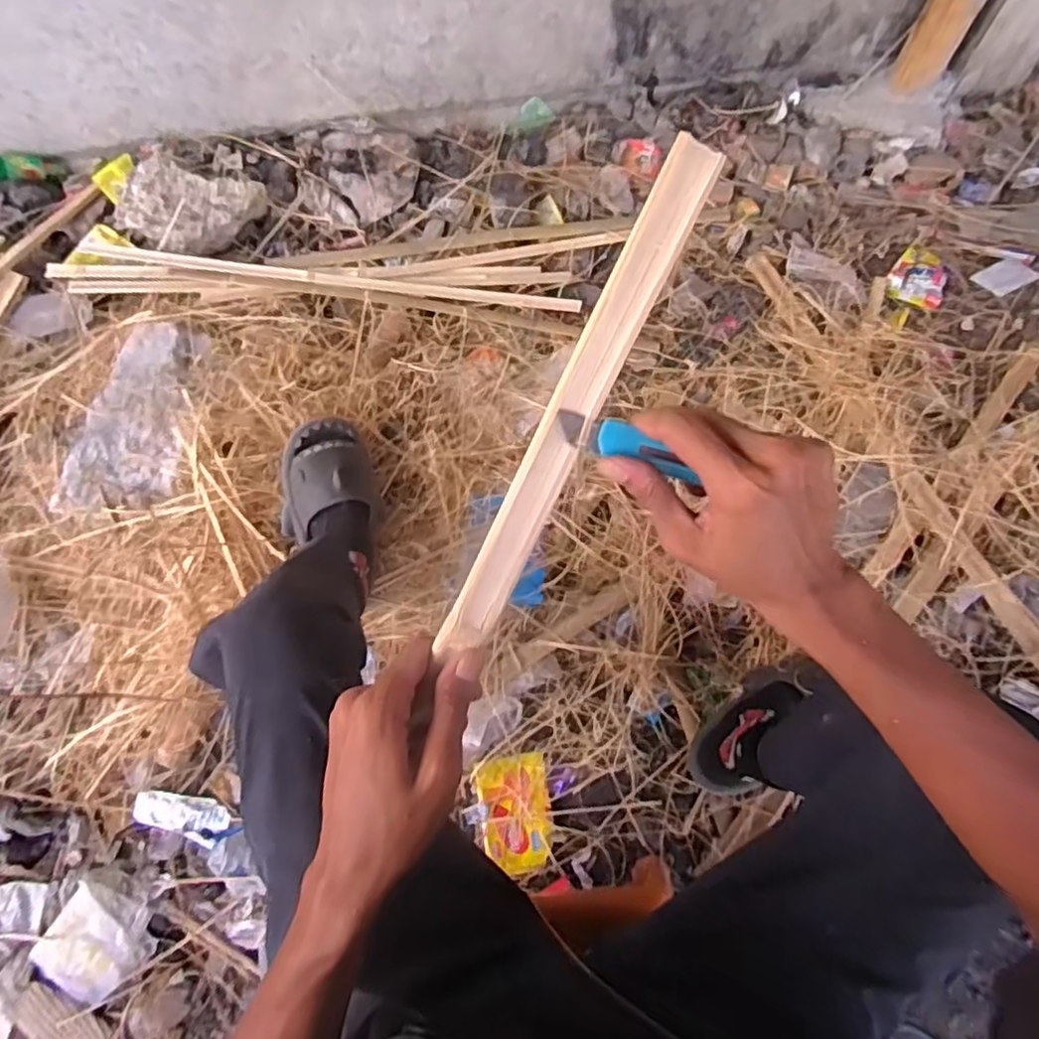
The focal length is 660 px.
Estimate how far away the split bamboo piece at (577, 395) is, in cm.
35.2
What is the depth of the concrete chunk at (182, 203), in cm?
122.6
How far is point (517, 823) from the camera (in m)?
0.911
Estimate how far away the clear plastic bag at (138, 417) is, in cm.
104.8
